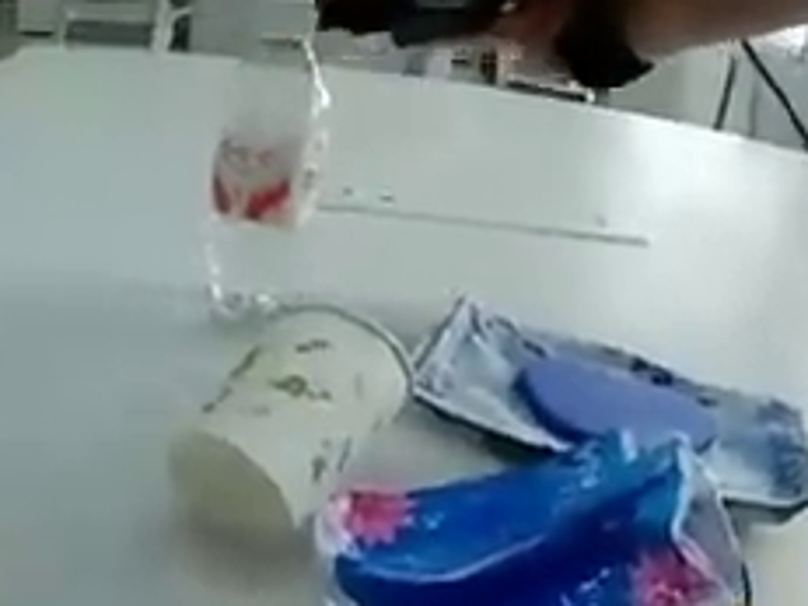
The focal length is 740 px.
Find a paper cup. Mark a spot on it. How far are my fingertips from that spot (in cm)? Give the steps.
Where the fingertips would meet: pixel (351, 590), depth ≈ 12.4 cm
Paper cup: pixel (323, 380), depth ≈ 28.1 cm
Ahead = object depth − fingertip depth = 28.1 − 12.4 = 15.7 cm
Right of the fingertips ≈ -1.3 cm
Down from the fingertips ≈ -2.2 cm
Straight-line distance = √(ahead² + right² + down²) = √(15.7² + (-1.3)² + (-2.2)²) = 15.9 cm
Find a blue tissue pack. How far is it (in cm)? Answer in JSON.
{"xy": [501, 600], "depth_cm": 23.6}
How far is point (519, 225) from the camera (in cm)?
62.1
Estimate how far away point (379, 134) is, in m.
0.809
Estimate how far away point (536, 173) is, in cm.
76.8
